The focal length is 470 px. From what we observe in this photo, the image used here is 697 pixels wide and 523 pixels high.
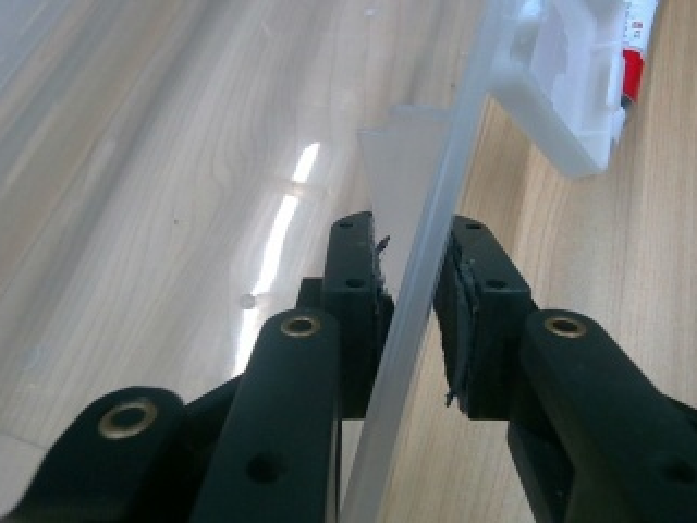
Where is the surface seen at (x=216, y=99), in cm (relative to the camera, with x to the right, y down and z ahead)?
(-6.4, -7.9, 23.3)

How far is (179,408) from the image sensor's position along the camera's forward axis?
0.206 feet

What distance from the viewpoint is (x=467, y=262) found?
87 mm

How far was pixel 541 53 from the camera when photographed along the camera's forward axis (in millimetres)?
111

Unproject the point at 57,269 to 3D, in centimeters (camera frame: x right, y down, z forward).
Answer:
(-12.3, 0.3, 20.6)

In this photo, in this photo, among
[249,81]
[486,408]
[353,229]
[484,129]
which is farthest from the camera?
[249,81]

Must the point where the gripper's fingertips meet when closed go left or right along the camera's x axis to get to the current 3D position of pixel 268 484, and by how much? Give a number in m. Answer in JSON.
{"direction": "left", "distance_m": 0.024}

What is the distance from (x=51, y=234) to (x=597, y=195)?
0.232 m

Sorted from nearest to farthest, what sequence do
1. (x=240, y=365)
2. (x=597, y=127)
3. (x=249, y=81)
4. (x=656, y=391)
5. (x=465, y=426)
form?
(x=656, y=391) → (x=597, y=127) → (x=465, y=426) → (x=240, y=365) → (x=249, y=81)

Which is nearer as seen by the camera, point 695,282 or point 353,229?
point 353,229

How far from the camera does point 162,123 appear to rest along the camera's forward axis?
0.232m

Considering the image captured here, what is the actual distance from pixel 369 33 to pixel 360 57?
1.7 cm

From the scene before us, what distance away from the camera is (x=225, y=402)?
7.1 centimetres

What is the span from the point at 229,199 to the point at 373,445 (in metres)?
0.151

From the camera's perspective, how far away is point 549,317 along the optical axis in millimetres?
75

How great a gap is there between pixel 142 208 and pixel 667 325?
8.41 inches

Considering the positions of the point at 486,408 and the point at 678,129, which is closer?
the point at 486,408

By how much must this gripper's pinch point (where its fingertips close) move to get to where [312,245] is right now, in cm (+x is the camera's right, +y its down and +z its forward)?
(-3.0, -0.9, 8.2)

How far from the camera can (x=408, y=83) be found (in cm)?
21.9

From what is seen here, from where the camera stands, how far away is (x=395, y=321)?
8.2 cm

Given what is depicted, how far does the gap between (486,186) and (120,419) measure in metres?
0.163

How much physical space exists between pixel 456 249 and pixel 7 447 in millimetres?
184

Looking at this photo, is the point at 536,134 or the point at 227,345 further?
the point at 227,345

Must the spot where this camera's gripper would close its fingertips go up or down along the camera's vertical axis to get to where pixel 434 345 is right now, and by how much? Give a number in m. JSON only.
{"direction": "down", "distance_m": 0.028}

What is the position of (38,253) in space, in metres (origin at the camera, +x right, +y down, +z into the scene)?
(-0.134, -0.003, 0.211)

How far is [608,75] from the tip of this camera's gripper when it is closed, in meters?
0.094

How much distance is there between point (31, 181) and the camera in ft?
0.750
